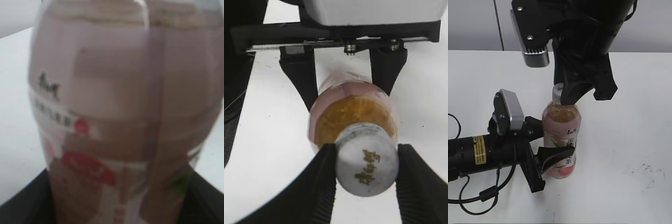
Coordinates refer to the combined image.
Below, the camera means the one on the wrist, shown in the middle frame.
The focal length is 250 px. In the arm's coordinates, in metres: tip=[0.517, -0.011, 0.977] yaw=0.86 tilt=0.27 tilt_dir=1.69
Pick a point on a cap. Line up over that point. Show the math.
Cap: at (367, 168)
Going straight down, the gripper lands at: (367, 163)
Offset right in the image ~ -0.003 m
Offset up in the image ~ 0.005 m, after correcting for the viewing angle (in raw pixels, the point is below the landing spot)
Image right, in the arm's axes = (cos(yaw), sin(yaw)) = (cos(0.86), sin(0.86)) = (0.652, 0.758)
Image up, in the arm's axes = (-sin(yaw), cos(yaw)) = (-0.758, 0.652)
Move = offset right * image right + offset up * image up = -0.003 * (0.652, 0.758) + 0.005 * (-0.758, 0.652) = (-0.006, 0.001) m
New position = tip + move = (0.517, -0.011) + (-0.006, 0.001) = (0.511, -0.010) m
Length of the move = sqrt((-0.006)**2 + 0.001**2) = 0.006 m
Already lined up (within 0.02 m)? 0.006 < 0.02, so yes
